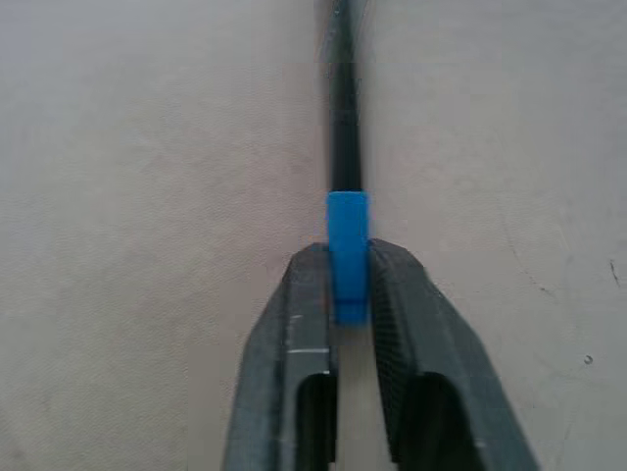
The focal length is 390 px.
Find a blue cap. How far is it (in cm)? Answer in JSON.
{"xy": [347, 257], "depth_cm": 9.4}
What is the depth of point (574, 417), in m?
0.097
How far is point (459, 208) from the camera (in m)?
0.107
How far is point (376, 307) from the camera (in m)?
0.082
